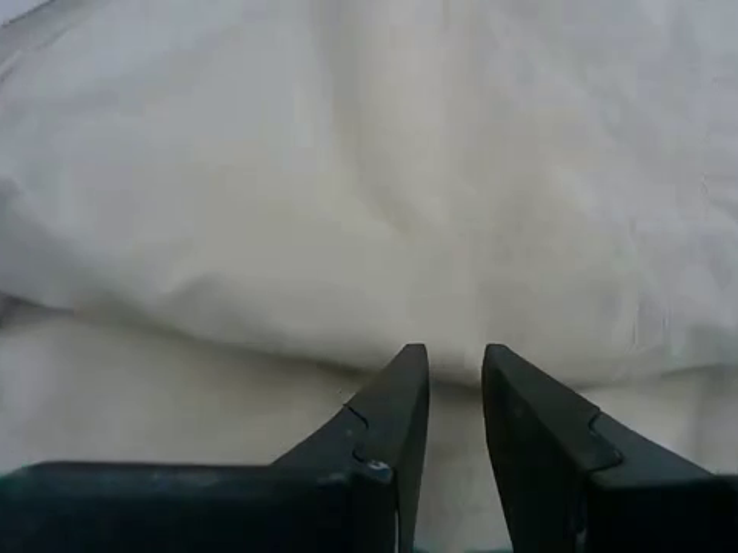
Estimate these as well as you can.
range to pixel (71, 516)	3.7 cm.
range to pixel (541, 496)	6.8 cm.
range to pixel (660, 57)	16.7 cm.
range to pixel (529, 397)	7.7 cm.
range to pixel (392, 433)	6.6 cm.
